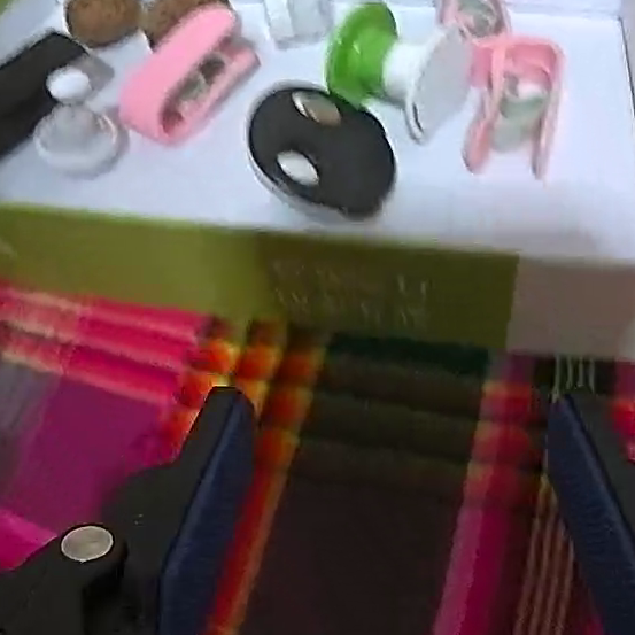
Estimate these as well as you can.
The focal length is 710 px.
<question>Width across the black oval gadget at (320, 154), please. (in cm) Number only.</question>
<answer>4.0</answer>
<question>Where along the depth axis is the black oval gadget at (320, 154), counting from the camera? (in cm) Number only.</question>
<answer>17.3</answer>
